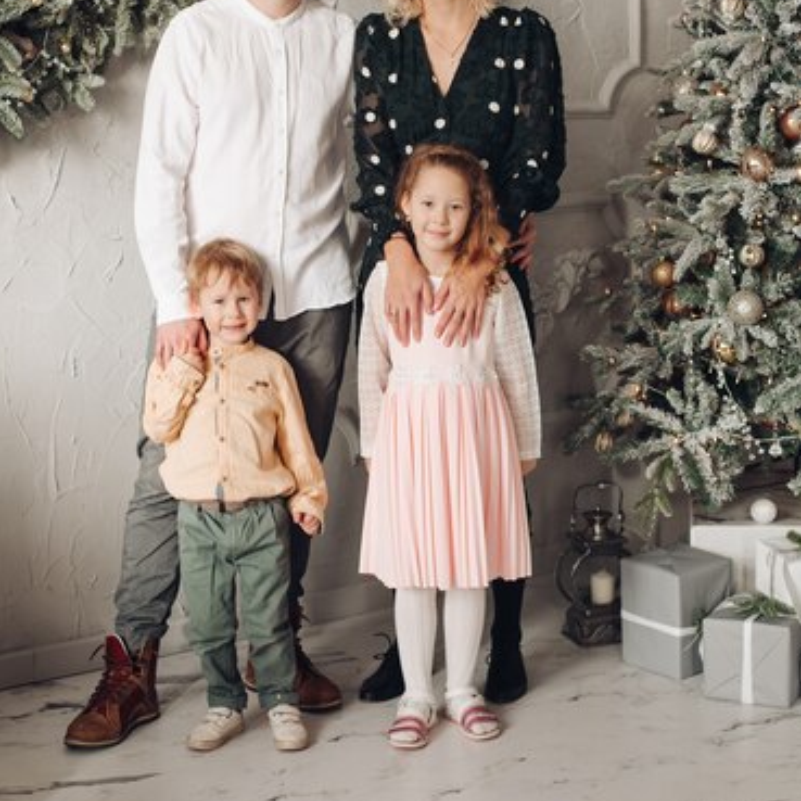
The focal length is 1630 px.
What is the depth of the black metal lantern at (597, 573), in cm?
369.3
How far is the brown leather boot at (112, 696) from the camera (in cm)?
309.8
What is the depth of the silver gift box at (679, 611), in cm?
339.5
